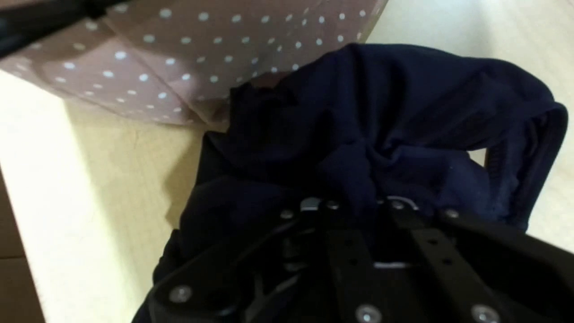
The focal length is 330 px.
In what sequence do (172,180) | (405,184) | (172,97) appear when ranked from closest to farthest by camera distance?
1. (405,184)
2. (172,97)
3. (172,180)

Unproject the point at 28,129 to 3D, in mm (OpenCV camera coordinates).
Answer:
(-229, -29, 290)

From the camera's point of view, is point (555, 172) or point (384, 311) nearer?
point (384, 311)

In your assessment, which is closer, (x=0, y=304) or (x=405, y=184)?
(x=405, y=184)

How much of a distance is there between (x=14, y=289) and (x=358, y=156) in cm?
69.6

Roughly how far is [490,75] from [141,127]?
254 mm

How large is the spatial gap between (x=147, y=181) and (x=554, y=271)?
25.7 centimetres

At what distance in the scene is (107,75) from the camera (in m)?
0.166

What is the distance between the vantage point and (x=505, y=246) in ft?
0.339

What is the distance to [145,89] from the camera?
7.19 inches

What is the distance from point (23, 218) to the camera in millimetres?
275

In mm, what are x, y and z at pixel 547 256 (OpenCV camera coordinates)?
(77, 28, 99)

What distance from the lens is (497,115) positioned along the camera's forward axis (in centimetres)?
17.8

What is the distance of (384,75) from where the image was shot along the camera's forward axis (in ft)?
0.567

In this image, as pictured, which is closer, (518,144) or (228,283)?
(228,283)

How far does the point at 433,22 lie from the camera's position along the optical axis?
26.4 cm

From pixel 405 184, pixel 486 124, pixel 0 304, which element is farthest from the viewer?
pixel 0 304

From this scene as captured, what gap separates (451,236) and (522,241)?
2.0cm

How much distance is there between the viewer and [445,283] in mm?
80

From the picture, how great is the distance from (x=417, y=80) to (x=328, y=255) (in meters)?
0.117

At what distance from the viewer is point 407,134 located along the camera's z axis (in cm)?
16.7

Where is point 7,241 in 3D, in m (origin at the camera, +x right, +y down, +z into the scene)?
(-0.510, 0.143, 0.597)

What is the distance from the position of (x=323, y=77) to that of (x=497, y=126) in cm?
9.9
